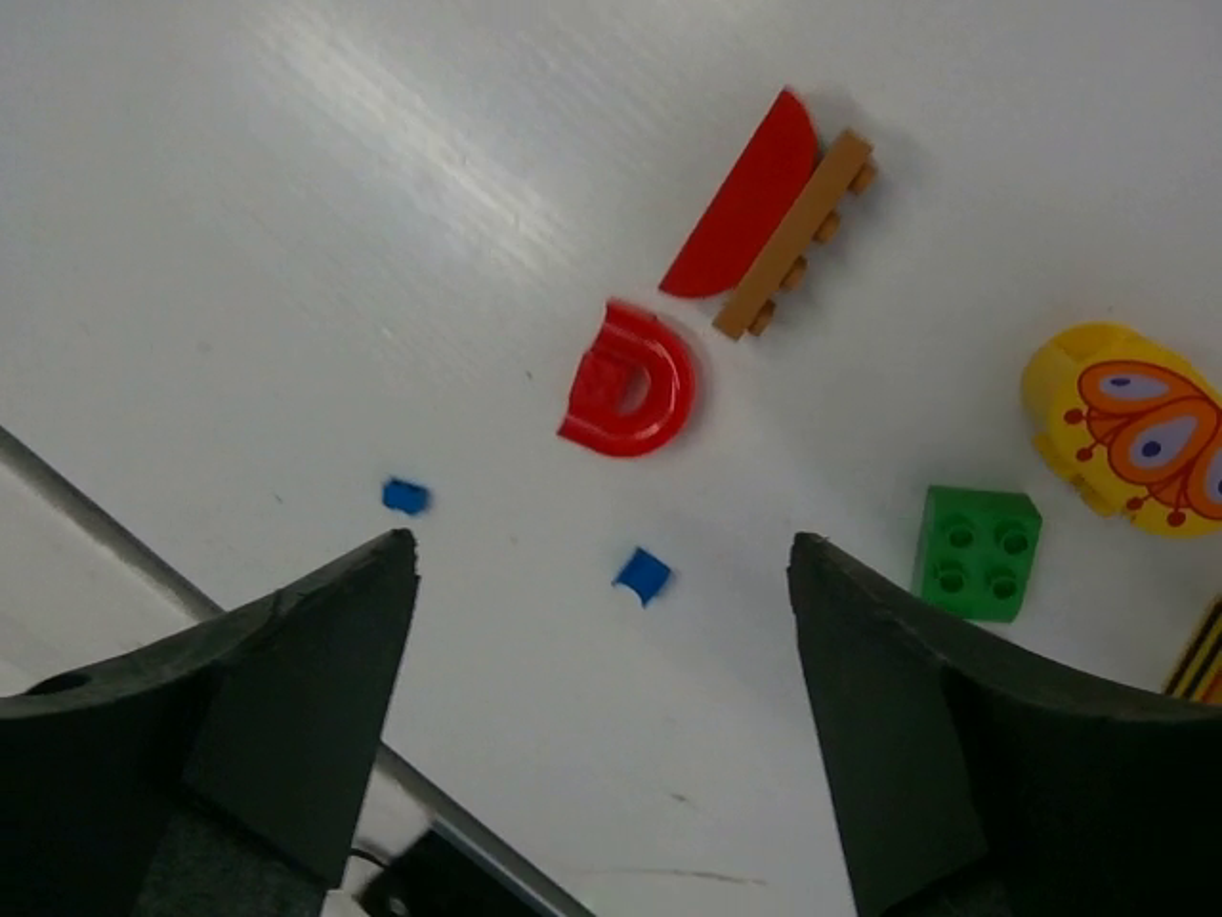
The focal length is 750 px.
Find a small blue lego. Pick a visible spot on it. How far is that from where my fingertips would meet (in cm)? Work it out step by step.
Where the fingertips would meet: at (598, 548), depth: about 14.9 cm
Small blue lego: at (401, 495), depth: about 29.7 cm
Forward = object depth - fingertip depth = 29.7 - 14.9 = 14.8 cm
Right of the fingertips: about -8.3 cm
Down from the fingertips: about -0.2 cm
Distance = sqrt(forward^2 + right^2 + down^2) = sqrt(14.8^2 + (-8.3)^2 + (-0.2)^2) = 17.0 cm
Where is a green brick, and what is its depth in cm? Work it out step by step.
Pixel: (978, 533)
Opposite edges: (919, 543), (1032, 562)
Size in pixels = sqrt((1032 - 919)^2 + (562 - 543)^2) = 115 px
Actual size: about 3.5 cm
Distance = focal length * actual size / size in pixels = 750 * 3.5 / 115 = 22.8 cm
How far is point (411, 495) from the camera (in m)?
0.297
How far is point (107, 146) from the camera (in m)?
0.278
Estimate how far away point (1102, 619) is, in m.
0.256
